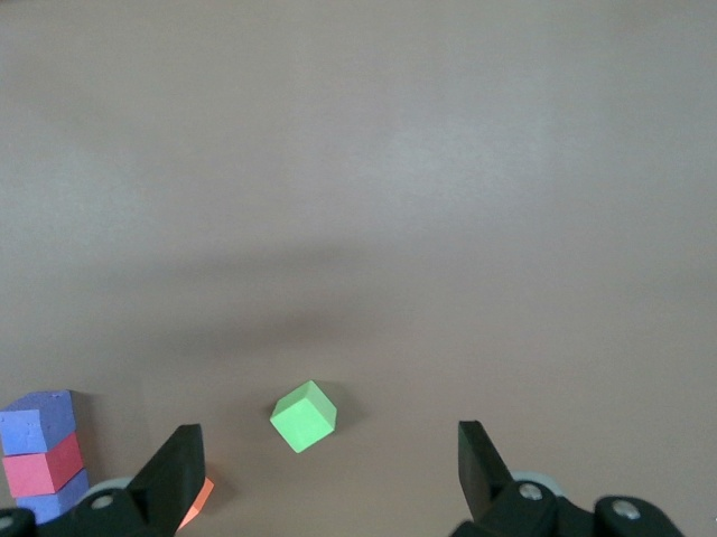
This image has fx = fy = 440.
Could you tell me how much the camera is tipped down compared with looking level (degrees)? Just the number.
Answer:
81
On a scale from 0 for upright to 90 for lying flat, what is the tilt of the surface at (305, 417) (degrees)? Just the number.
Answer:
89
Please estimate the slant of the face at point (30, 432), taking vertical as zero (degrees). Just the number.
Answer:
87
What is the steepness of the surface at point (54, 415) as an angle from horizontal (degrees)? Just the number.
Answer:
83
